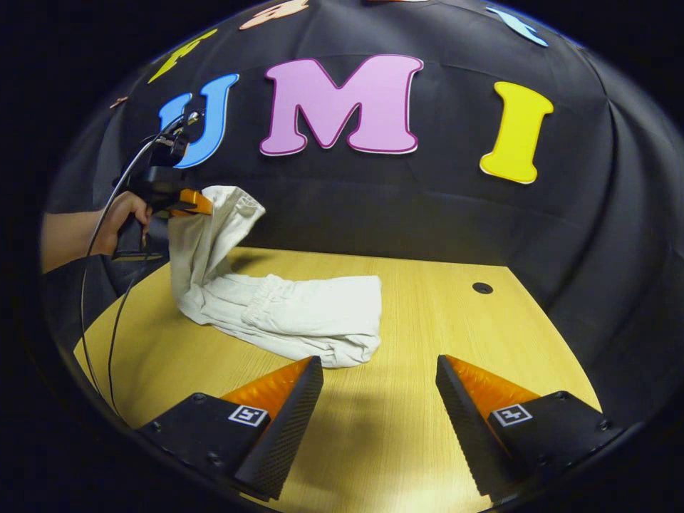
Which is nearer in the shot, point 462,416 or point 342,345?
point 462,416

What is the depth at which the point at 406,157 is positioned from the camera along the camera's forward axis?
0.443 metres

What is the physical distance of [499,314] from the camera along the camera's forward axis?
15.04 inches

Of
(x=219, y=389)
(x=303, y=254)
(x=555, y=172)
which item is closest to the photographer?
(x=219, y=389)

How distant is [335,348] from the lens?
336 mm

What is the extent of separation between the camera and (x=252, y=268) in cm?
59.6

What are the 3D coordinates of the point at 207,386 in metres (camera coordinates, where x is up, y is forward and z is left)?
(-0.224, 0.257, 0.224)

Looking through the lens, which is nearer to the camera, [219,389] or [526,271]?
[219,389]

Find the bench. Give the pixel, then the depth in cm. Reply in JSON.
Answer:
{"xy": [421, 334], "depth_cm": 36.4}

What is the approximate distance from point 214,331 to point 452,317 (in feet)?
1.557

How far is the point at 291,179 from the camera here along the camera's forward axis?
531 mm

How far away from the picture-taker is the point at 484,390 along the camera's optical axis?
0.079 m

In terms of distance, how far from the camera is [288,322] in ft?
1.223

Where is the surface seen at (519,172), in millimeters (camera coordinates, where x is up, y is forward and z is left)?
(231, 379, -400)

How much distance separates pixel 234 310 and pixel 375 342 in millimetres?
294

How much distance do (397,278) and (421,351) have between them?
0.787 ft

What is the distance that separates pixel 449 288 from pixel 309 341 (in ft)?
1.128

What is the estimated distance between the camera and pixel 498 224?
480 mm
